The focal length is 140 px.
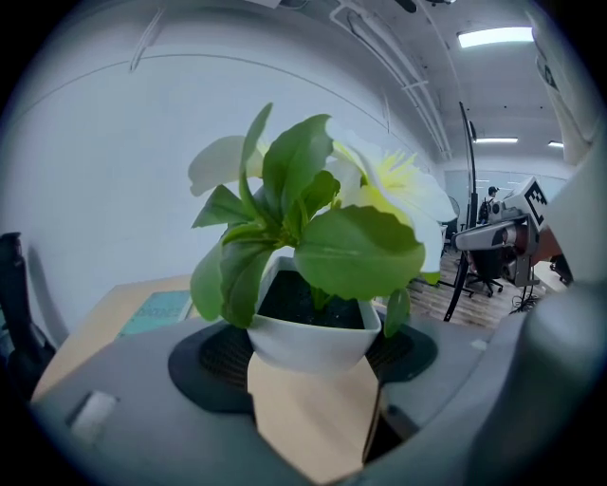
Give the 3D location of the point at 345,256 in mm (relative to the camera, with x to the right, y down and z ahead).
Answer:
(17, 6, 58)

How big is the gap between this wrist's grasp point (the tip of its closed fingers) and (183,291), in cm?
51.1

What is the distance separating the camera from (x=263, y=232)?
0.257 ft

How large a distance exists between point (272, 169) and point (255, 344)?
0.329 feet

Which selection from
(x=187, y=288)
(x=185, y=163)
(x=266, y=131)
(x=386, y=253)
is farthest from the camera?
(x=266, y=131)

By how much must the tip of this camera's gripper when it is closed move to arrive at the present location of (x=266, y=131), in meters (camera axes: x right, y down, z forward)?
(-0.243, -0.712, 0.608)

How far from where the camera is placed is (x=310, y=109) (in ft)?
2.766

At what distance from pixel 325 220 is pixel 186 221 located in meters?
0.802

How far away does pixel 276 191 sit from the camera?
0.233 feet

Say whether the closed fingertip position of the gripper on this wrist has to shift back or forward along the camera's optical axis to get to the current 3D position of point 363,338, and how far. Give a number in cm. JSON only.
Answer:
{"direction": "back", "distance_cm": 4.7}

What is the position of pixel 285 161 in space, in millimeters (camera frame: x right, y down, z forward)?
(-10, -39, 64)

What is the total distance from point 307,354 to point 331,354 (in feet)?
0.042

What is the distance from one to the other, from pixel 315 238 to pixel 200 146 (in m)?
0.872

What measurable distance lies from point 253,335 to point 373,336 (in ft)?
0.217

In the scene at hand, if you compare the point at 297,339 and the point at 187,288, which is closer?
the point at 297,339

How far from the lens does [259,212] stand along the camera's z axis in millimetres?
76

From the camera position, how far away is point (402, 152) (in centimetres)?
173.9

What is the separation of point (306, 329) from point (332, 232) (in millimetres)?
48

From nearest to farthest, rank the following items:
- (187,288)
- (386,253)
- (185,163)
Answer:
(386,253), (187,288), (185,163)

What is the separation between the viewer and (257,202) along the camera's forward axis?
0.253 feet

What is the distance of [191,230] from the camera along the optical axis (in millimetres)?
608

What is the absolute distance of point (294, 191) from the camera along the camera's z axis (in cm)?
6.7

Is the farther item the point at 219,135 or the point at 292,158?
the point at 219,135

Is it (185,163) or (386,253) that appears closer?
(386,253)

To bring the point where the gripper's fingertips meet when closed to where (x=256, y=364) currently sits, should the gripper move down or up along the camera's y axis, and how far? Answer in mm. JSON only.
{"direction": "down", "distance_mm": 178}

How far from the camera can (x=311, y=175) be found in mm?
62

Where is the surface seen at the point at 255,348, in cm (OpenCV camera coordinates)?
(-3.2, 6.9, 7.6)
